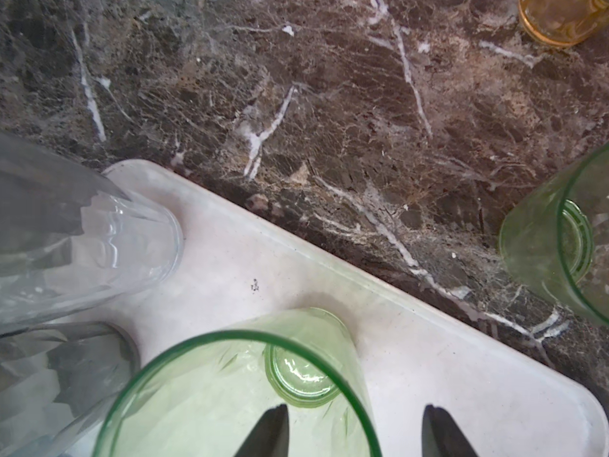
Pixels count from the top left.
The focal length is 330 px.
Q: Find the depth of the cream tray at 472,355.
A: Approx. 211 mm.
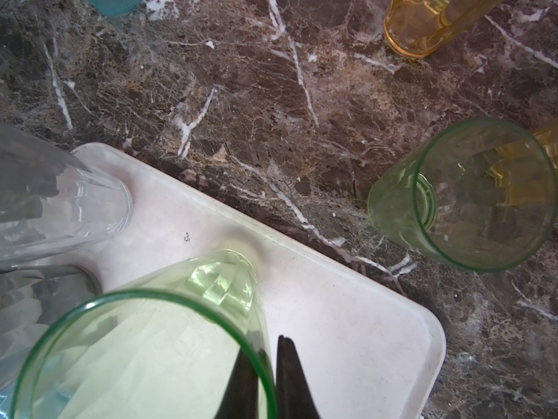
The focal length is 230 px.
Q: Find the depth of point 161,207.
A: Approx. 215 mm.
